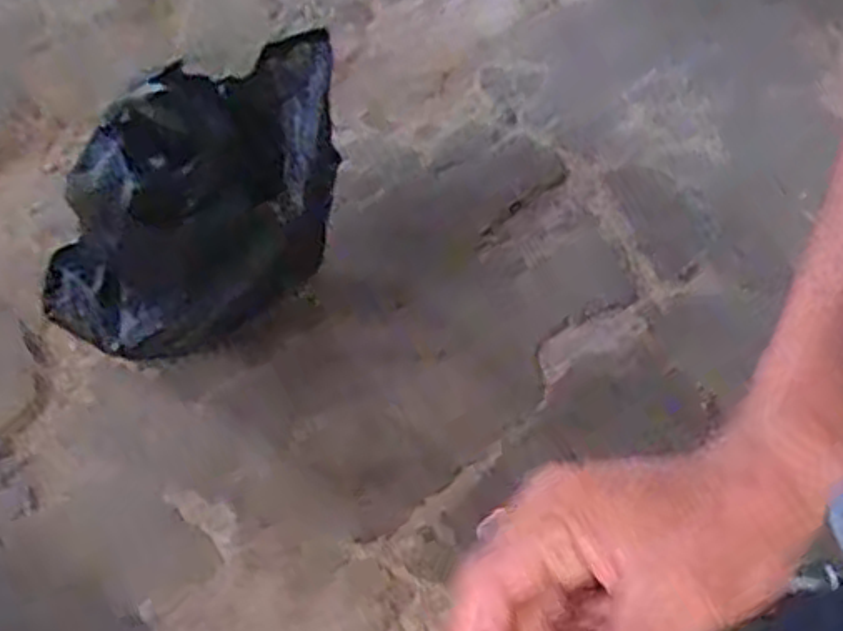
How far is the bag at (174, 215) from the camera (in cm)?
66.6
